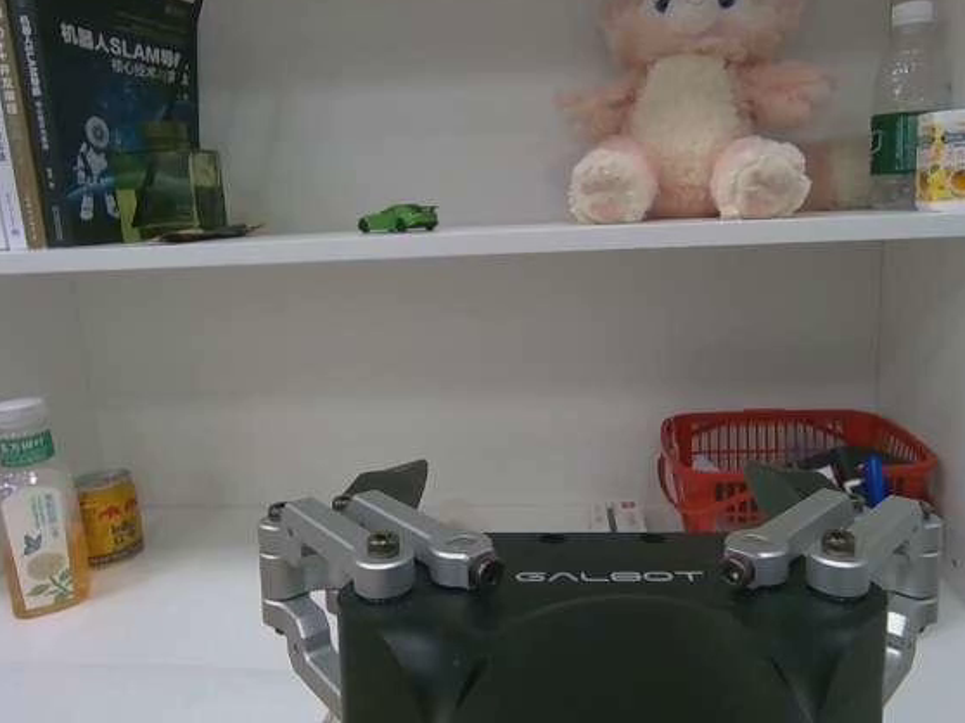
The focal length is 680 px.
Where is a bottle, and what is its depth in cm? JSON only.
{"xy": [30, 507], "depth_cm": 62.4}
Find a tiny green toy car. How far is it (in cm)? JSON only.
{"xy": [396, 217], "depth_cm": 60.2}
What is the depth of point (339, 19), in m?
0.751
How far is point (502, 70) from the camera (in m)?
0.748
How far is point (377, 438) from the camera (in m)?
0.834
